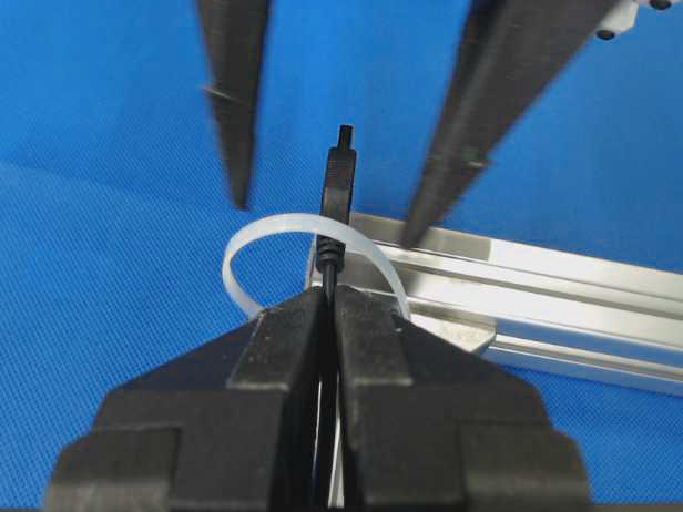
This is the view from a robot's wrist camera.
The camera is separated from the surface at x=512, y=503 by 8 cm.
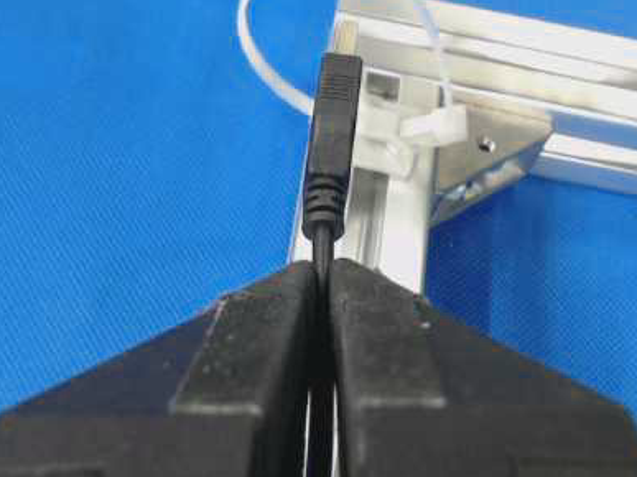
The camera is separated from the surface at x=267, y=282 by 14 cm.
